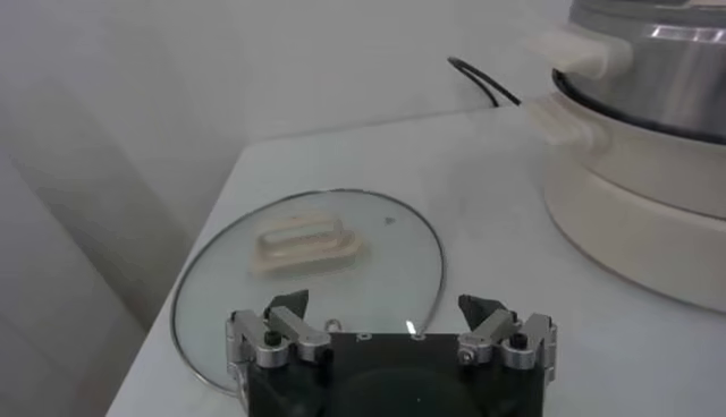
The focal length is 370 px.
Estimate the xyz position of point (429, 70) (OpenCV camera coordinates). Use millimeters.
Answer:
(107, -231, 618)

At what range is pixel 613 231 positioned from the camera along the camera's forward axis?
0.322m

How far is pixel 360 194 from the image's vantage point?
490 millimetres

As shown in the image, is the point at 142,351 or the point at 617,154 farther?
the point at 142,351

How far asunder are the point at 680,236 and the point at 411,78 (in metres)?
0.449

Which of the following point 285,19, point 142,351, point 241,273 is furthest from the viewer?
point 285,19

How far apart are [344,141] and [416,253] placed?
0.303 metres

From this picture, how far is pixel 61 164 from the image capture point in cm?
68.1

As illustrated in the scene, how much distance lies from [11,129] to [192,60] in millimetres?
350

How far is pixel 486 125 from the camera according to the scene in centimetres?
61.5

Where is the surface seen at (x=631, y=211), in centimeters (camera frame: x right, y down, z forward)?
(21.7, 0.1, 30.1)

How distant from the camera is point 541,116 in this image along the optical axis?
336 millimetres

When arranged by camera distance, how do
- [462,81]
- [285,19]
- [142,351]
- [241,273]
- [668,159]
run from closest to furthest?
[668,159] < [142,351] < [241,273] < [285,19] < [462,81]

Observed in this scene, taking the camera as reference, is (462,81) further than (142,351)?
Yes

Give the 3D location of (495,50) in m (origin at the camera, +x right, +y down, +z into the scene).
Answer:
(0.212, -0.260, 0.604)

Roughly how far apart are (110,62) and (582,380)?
0.733 m

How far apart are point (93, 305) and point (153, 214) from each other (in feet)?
0.647

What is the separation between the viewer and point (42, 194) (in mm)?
712

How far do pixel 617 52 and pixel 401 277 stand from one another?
0.251m

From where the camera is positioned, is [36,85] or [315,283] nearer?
[315,283]

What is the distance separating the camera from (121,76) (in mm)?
595

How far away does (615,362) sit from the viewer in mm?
280

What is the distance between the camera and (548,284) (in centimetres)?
34.4
